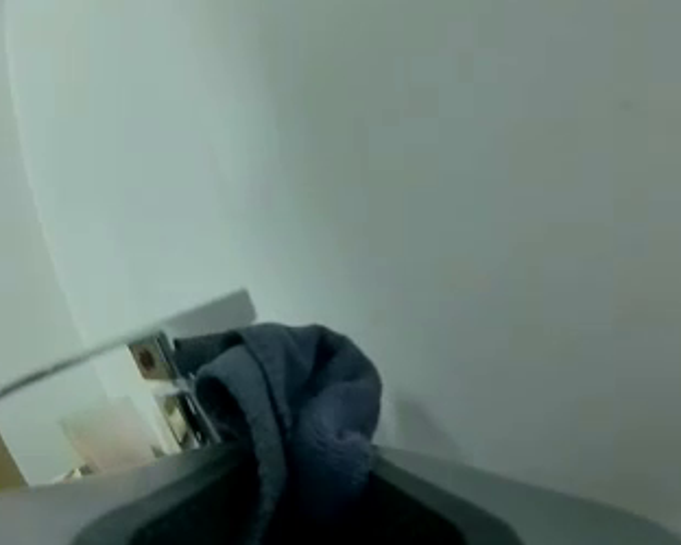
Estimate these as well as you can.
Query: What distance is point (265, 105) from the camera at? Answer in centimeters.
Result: 15.7 centimeters.
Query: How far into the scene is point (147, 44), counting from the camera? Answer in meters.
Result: 0.189 meters.
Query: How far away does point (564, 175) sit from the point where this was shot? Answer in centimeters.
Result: 10.0 centimeters.
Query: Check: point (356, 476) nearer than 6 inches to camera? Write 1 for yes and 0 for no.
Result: 1
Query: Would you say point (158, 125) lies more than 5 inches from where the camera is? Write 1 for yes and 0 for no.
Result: 1
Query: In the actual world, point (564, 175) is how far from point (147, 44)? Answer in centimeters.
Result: 26.8 centimeters.
